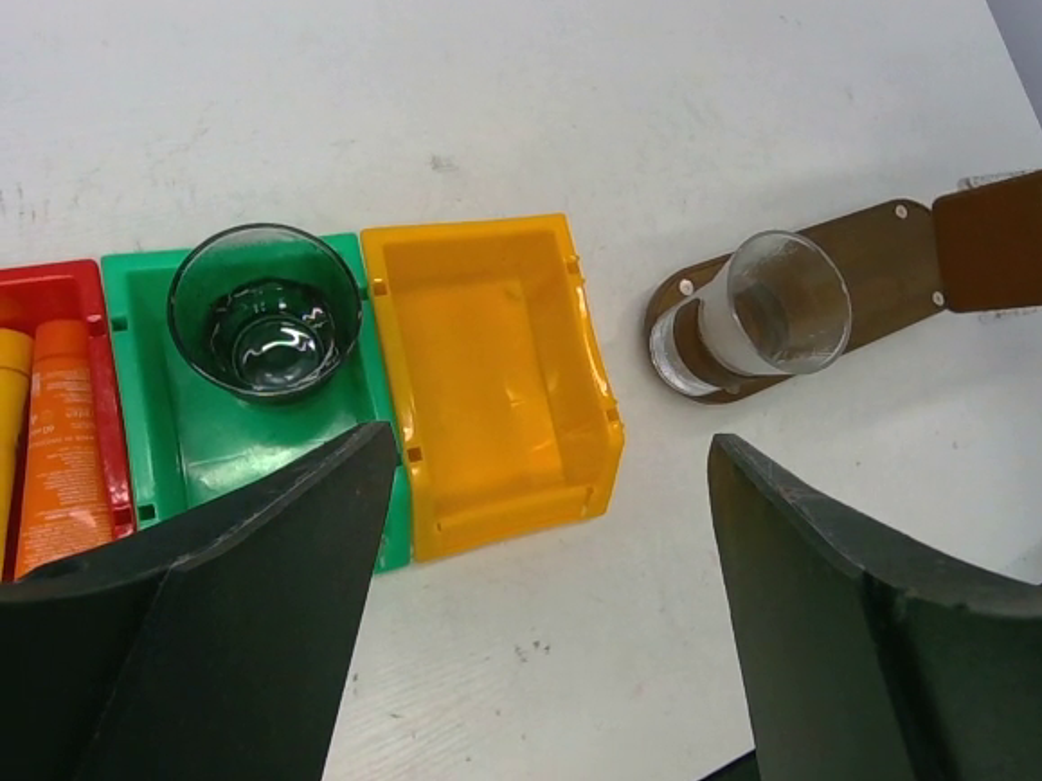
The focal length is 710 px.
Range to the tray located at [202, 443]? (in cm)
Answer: 39.4 cm
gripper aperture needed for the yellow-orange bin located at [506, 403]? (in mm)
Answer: 117 mm
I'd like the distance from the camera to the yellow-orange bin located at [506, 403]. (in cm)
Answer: 45.7 cm
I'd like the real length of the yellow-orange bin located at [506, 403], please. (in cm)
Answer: 17.8 cm
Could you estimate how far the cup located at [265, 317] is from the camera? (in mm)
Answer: 379 mm
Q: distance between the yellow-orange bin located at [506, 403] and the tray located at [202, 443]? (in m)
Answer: 0.178 m
